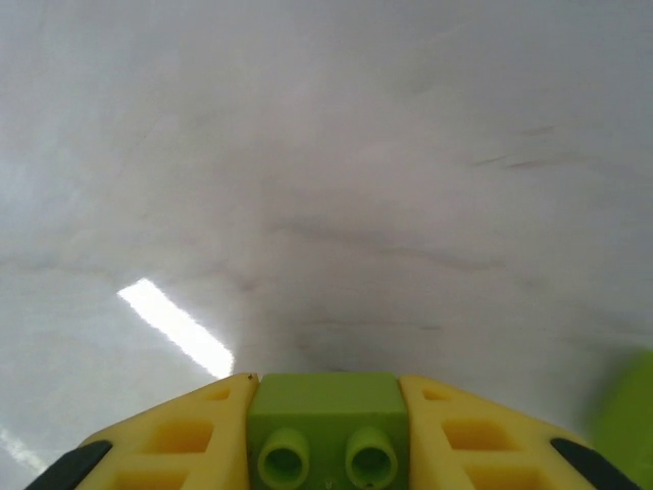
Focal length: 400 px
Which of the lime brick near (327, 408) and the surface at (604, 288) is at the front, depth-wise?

lime brick near (327, 408)

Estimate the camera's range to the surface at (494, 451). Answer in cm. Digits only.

6.0

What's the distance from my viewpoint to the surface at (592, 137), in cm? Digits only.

10.6

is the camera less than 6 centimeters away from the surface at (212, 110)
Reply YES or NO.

NO

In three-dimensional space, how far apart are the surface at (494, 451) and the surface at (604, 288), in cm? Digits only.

7.2

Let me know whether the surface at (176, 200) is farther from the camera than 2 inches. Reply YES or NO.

YES

